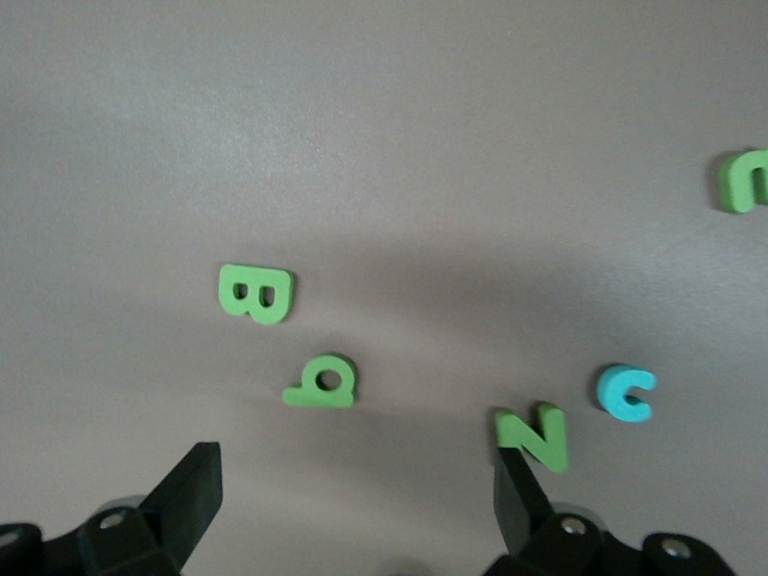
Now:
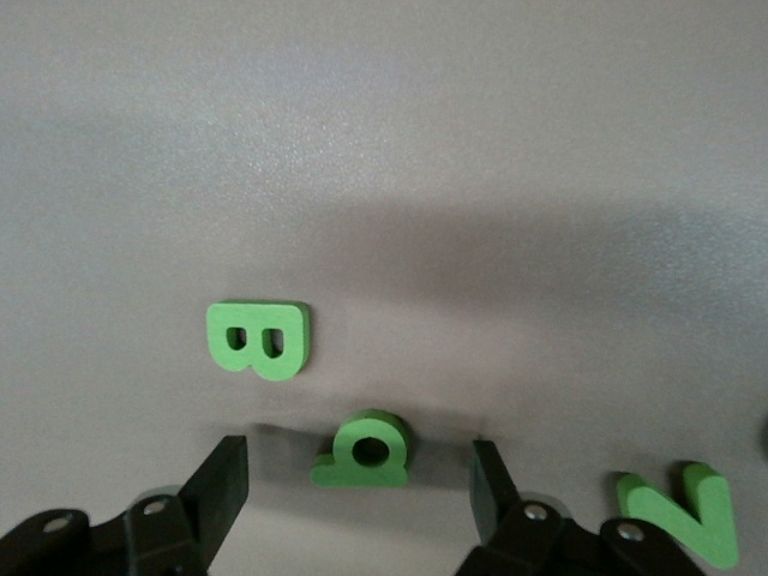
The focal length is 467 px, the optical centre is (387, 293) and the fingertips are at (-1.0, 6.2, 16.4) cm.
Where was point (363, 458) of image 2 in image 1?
[323, 384]
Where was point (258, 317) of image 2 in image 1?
[258, 277]
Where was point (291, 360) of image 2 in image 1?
[278, 310]
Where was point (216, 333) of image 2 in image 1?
[225, 286]
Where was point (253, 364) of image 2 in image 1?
[250, 310]
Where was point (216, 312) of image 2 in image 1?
[227, 271]
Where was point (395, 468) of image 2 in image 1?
[345, 393]
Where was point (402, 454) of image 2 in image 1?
[351, 383]
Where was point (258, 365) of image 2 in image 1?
[254, 312]
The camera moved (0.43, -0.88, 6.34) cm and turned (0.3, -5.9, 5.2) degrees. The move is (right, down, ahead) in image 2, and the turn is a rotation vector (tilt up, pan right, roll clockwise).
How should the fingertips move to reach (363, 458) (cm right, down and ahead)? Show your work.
Match in image 1: (323, 384)
Lens distortion: small
Corrected for the turn = (323, 384) rotated by (-0.3, 5.9, -5.2) degrees = (380, 389)
Parallax in y = 389 - 458 = -69 px
Pixels from centre = 389 - 293 = 96 px
Depth = (focal length * move down - pixels from centre * move ahead) / parallax = (467 * (-0.88) - 96 * 6.34) / (-69) = (-410.96 - 608.64) / (-69) = -1019.6 / (-69) = 14.8 cm
Right of the camera = (x - centre x) * depth / focal length = (363 - 387) * 14.8 / 467 = -0.8 cm
Down from the camera = (y - centre y) * depth / focal length = (458 - 293) * 14.8 / 467 = 5.2 cm
From the fingertips = (right, down, depth) - fingertips = (-0.8, 5.2, 14.8) - (-1.0, 6.2, 16.4) = (0.2, -1.0, -1.6) cm
If I closed now, would that point be between the fingertips? maybe
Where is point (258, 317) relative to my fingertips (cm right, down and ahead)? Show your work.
Match in image 1: (258, 277)
Lens distortion: small
Corrected for the turn = (258, 277) rotated by (-0.3, 5.9, -5.2) degrees = (308, 289)
Parallax in x = 308 - 258 = 50 px
Pixels from centre = 308 - 387 = -79 px
Depth = (focal length * move right - pixels from centre * move ahead) / parallax = (467 * 0.43 - (-79) * 6.34) / 50 = (200.81 - (-500.86)) / 50 = 701.67 / 50 = 14.0 cm
Right of the camera = (x - centre x) * depth / focal length = (258 - 387) * 14.0 / 467 = -3.9 cm
Down from the camera = (y - centre y) * depth / focal length = (317 - 293) * 14.0 / 467 = 0.7 cm
From the fingertips = (right, down, depth) - fingertips = (-3.9, 0.7, 14.0) - (-1.0, 6.2, 16.4) = (-2.9, -5.5, -2.4) cm
If I closed now, would that point be between the fingertips? no
